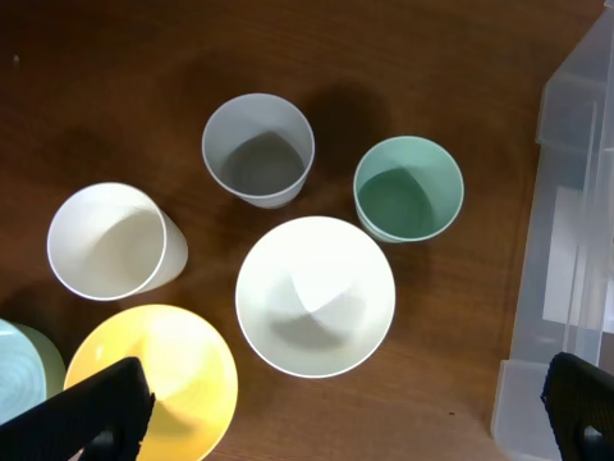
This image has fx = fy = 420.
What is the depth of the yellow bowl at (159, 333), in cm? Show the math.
Physical span ≈ 12.0 cm
Edge pixels: (103, 322), (220, 437)
Span in pixels = √((220 − 103)² + (437 − 322)²) = 164 px
Depth = focal length × physical span / span in pixels = 420 × 12.0 / 164 = 30.7 cm
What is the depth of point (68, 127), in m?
0.368
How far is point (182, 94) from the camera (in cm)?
38.1
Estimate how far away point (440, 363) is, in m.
0.358
